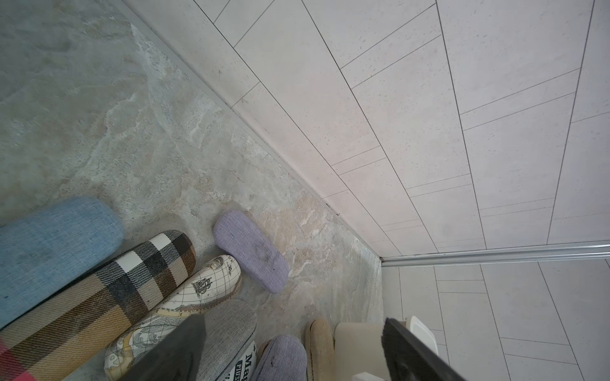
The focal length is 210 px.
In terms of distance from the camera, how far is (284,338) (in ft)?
0.899

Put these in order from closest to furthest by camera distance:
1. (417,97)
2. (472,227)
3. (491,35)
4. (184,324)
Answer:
(184,324), (491,35), (417,97), (472,227)

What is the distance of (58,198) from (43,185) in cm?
1.5

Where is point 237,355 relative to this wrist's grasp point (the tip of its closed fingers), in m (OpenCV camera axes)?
(-0.061, 0.101, 0.126)

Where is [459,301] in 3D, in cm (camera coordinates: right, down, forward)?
(52.3, 30.2, 67.8)

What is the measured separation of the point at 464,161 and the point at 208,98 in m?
0.509

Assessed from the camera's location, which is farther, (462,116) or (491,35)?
(462,116)

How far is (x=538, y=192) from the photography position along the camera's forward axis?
462 mm

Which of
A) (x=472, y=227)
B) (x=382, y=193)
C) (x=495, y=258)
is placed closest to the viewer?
(x=382, y=193)

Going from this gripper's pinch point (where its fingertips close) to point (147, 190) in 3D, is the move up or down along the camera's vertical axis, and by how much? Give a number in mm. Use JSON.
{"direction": "up", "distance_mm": 62}

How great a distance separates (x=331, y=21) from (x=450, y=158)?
340mm

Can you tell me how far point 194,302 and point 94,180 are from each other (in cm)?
16.4

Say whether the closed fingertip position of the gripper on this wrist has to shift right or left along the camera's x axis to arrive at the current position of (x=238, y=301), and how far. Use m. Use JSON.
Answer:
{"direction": "left", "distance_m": 0.072}

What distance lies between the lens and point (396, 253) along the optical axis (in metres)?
0.809

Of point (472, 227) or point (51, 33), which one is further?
point (472, 227)

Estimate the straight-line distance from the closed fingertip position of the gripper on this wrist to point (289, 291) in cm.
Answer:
33.8

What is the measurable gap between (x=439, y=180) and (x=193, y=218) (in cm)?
51.4

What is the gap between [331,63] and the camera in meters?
0.336

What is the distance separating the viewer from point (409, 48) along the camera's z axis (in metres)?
0.302

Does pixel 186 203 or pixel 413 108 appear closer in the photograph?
pixel 186 203

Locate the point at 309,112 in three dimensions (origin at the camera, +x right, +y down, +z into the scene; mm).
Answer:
(24, -157, 409)

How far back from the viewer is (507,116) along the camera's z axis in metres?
0.351

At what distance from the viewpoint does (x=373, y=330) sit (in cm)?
44.9

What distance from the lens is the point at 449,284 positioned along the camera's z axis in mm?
713

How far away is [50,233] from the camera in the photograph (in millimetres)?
172

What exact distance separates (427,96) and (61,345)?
51.4 centimetres

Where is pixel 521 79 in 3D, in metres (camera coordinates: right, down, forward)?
(0.325, -0.163, 0.307)
